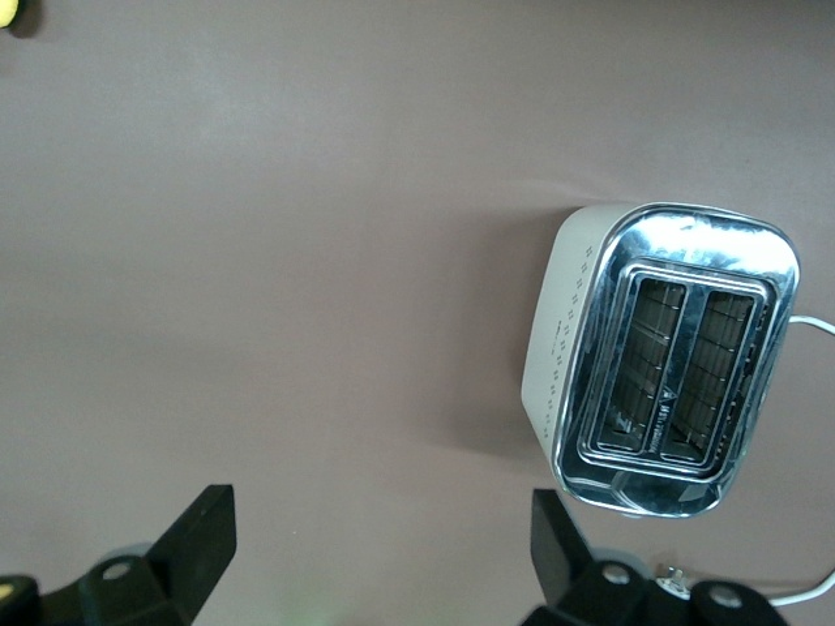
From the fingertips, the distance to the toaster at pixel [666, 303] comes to thirty-one centimetres.
